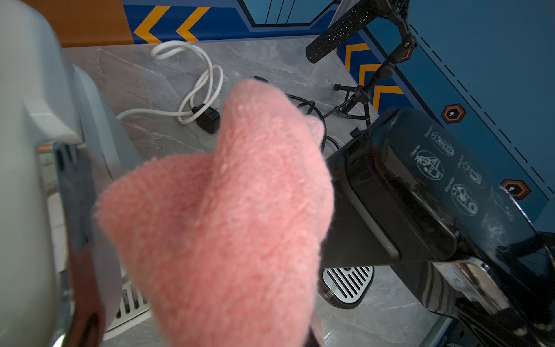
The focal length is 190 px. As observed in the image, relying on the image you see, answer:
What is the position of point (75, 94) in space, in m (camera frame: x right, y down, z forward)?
(-0.105, -0.038, 0.105)

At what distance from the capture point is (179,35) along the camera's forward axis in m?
0.446

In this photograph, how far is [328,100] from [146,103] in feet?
1.355

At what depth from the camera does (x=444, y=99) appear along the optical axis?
0.486m

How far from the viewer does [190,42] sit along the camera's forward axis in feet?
1.519

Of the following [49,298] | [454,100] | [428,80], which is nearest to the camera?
[49,298]

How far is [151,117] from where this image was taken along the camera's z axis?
1.130ft

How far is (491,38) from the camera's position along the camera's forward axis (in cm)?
39.8

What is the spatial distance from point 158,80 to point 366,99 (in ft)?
1.415

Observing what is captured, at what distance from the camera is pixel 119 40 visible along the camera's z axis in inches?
15.64

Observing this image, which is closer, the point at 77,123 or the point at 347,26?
the point at 77,123

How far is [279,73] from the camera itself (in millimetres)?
493

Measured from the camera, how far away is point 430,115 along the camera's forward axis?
1.704 feet

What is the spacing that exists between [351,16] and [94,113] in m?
0.417

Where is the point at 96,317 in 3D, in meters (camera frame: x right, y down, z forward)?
(-0.069, 0.054, 0.076)

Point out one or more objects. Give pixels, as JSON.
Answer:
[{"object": "fluffy pink cloth", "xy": [228, 210]}, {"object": "glossy black coffee machine", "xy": [421, 186]}, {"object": "white coffee machine", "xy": [29, 150]}]

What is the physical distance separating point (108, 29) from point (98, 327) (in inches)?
19.44

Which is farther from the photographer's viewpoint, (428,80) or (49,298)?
(428,80)
